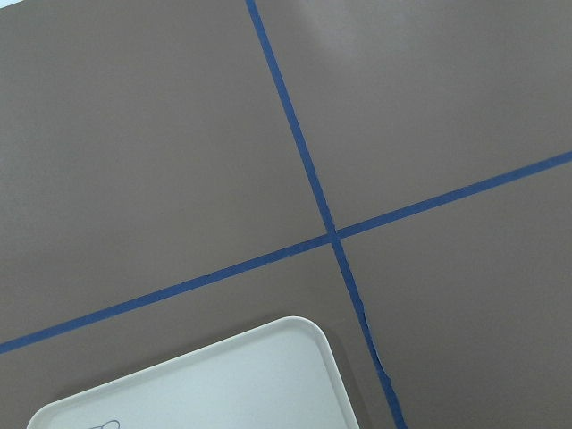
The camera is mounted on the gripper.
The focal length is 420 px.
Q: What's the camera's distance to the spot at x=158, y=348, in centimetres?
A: ~41.7 centimetres
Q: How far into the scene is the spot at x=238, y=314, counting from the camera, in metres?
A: ~0.418 metres
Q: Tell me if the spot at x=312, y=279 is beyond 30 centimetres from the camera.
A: Yes
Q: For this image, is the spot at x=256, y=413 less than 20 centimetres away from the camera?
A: No
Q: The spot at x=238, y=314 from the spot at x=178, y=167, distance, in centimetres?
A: ~17.0 centimetres
